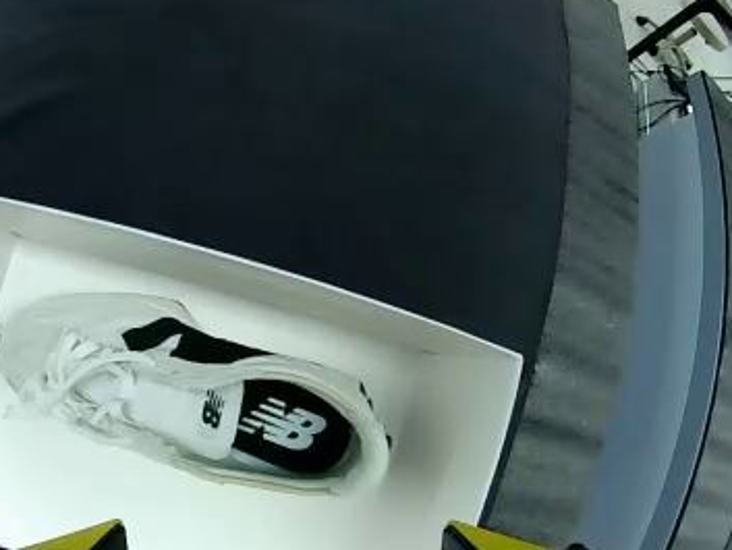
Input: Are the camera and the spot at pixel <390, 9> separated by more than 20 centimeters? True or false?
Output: True.
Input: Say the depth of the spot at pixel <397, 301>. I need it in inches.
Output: 14
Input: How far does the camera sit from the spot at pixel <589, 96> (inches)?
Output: 19
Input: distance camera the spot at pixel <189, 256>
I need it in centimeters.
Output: 21
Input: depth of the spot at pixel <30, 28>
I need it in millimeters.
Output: 326
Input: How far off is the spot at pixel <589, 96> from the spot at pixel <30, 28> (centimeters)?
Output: 65
